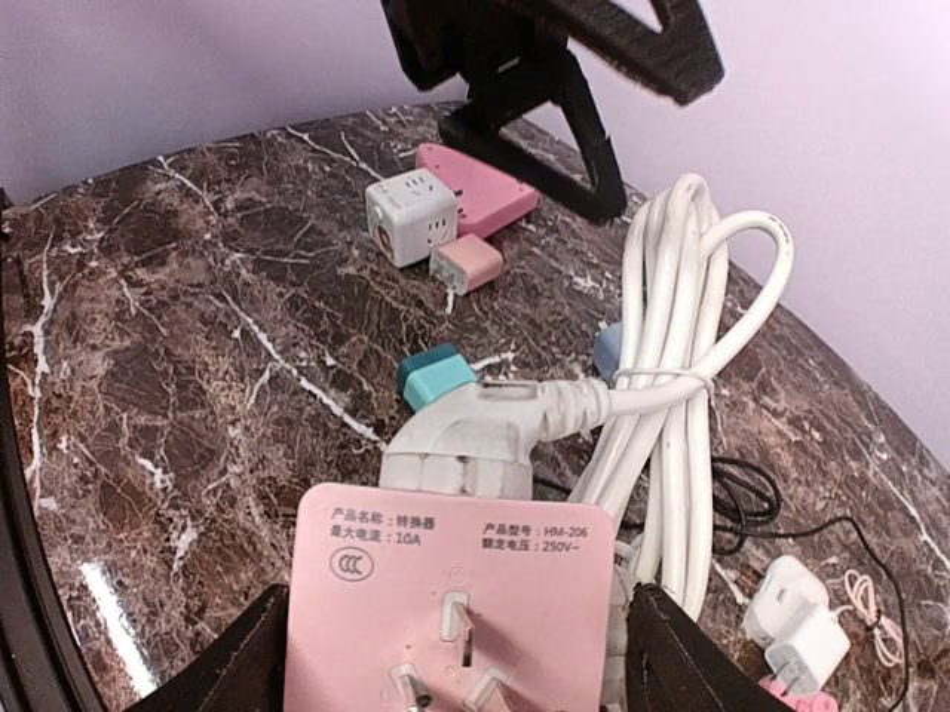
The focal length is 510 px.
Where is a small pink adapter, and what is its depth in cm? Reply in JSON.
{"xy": [466, 264], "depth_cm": 39.0}
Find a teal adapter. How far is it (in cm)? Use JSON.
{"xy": [435, 371], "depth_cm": 31.2}
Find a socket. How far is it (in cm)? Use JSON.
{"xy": [446, 571], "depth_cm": 8.2}
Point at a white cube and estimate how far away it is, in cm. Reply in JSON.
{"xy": [408, 212], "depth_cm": 37.2}
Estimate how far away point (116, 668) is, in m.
0.176
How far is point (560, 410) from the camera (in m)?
0.112
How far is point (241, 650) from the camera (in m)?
0.063
